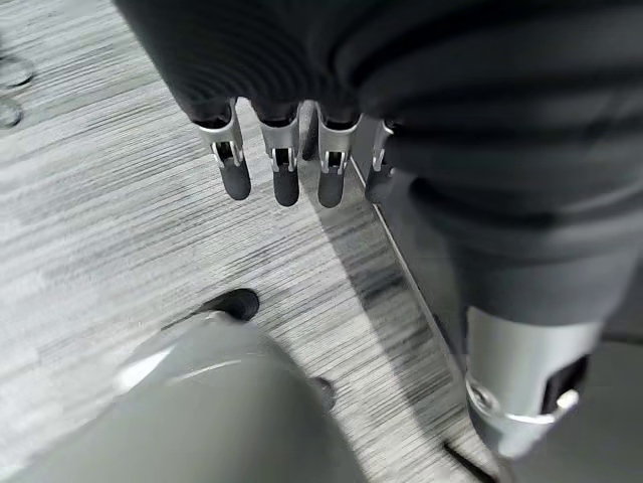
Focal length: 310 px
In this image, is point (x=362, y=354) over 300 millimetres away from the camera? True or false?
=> true
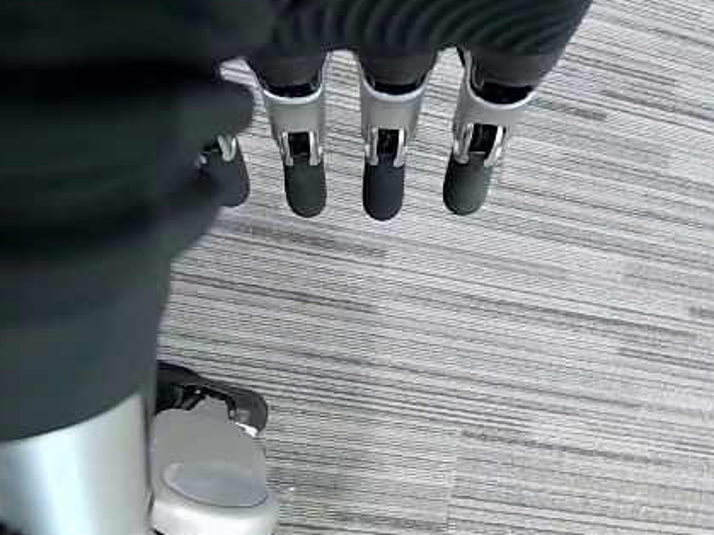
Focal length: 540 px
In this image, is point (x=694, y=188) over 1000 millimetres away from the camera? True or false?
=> false
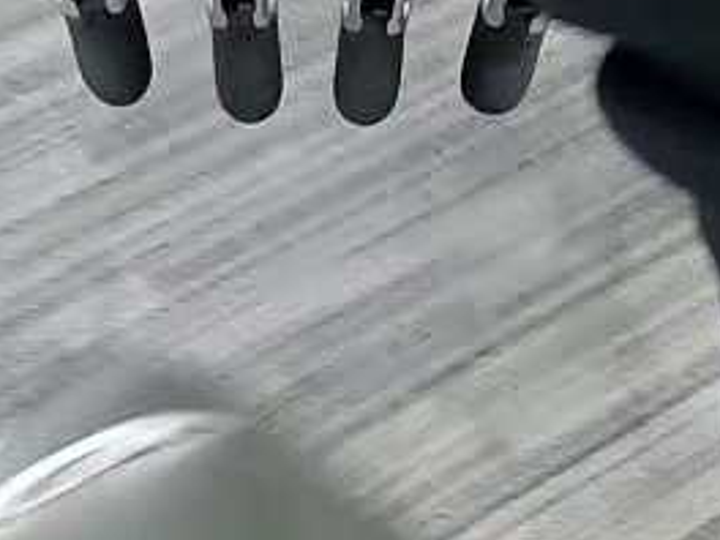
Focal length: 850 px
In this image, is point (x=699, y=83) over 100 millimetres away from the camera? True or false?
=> false
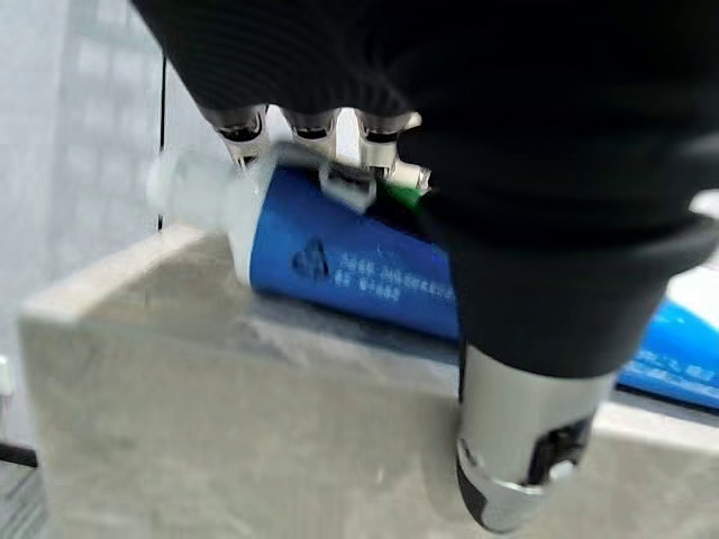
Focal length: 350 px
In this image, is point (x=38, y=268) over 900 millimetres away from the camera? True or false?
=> false
